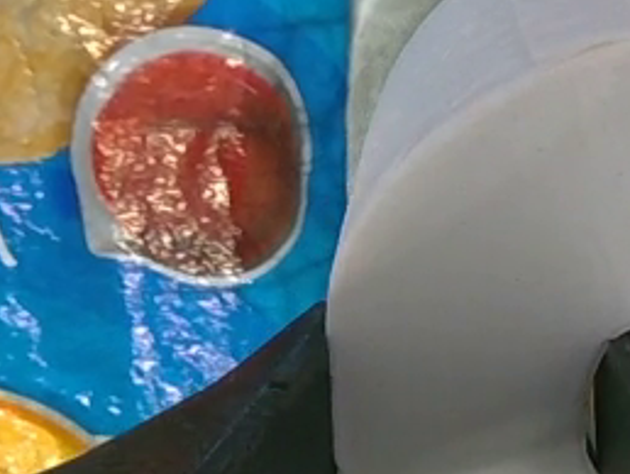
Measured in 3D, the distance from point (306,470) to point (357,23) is 0.126 metres.
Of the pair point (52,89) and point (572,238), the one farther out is point (52,89).
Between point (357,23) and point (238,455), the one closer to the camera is point (238,455).
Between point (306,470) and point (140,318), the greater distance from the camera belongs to point (140,318).
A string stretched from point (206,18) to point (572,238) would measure 0.118 metres.
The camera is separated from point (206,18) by 0.206 metres.
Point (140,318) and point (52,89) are 0.053 metres apart.
